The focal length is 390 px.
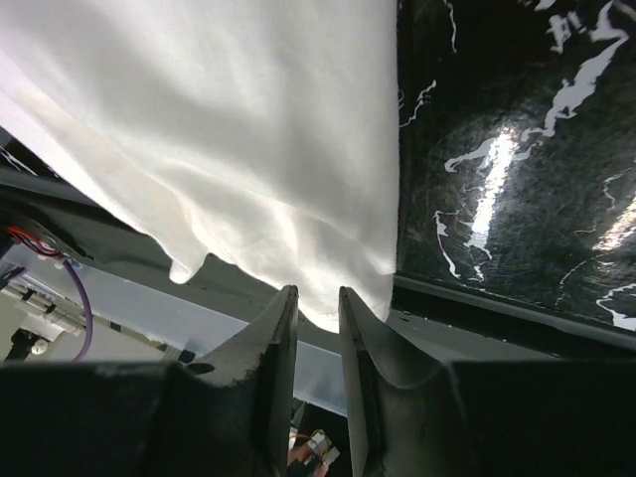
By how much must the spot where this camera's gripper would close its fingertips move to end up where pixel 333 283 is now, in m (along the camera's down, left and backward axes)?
(-0.002, -0.006, -0.012)

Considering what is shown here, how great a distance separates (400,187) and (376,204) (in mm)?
11

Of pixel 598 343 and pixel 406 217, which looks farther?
pixel 598 343

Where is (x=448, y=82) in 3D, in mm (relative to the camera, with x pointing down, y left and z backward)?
(-38, -30, -91)

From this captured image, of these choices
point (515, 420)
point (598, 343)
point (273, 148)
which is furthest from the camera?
point (598, 343)

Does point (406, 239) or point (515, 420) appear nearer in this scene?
point (515, 420)

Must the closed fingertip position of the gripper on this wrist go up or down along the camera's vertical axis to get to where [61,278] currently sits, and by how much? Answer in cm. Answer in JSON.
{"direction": "down", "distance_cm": 3.8}

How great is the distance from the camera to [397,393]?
2.12 inches

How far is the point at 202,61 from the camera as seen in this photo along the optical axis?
0.097 m

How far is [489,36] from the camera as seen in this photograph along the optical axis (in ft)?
0.260

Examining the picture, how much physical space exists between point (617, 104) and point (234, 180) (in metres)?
0.100

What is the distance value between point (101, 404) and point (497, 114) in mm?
97

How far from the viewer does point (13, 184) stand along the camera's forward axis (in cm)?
29.2

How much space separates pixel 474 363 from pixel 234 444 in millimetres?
41

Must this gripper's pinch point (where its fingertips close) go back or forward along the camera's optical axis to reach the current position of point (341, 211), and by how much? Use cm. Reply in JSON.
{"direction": "back", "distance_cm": 1.9}

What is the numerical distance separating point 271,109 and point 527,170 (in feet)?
0.231

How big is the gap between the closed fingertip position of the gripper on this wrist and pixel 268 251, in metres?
0.027

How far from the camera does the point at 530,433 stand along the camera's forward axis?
30 millimetres

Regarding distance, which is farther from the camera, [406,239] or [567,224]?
[406,239]

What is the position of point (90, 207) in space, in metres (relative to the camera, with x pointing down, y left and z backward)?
(-0.026, 0.166, -0.278)

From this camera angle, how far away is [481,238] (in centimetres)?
13.5

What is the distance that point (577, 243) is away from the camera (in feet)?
0.393

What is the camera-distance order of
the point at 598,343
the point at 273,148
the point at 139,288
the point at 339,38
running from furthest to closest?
the point at 139,288 > the point at 598,343 > the point at 273,148 > the point at 339,38

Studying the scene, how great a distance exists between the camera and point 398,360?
0.257 feet

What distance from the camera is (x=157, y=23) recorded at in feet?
0.299

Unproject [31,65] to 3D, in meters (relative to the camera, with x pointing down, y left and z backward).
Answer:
(-0.044, 0.072, -0.096)

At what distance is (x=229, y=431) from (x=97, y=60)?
94 millimetres
